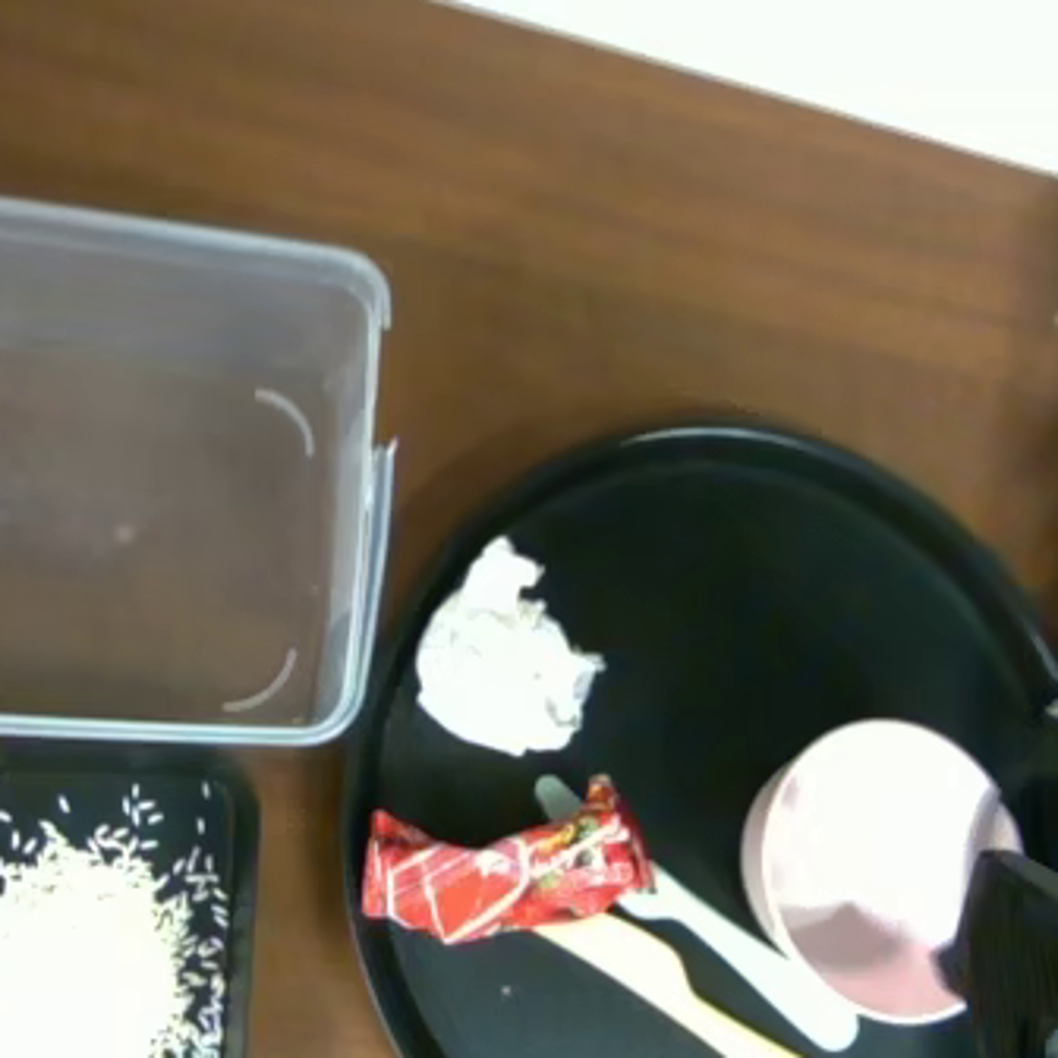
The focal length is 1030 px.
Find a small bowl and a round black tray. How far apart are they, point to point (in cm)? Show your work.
Small bowl: pixel (880, 817), depth ~ 46.8 cm
Round black tray: pixel (788, 599), depth ~ 50.0 cm
Offset across the image ~ 10.4 cm
Depth offset = 50.0 - 46.8 = 3.2 cm
Straight-line distance = sqrt(offset across the image**2 + depth offset**2) = sqrt(10.4**2 + 3.2**2) = 10.9 cm
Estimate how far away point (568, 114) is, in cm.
55.2
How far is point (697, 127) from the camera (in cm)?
56.8
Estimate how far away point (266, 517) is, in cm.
45.9
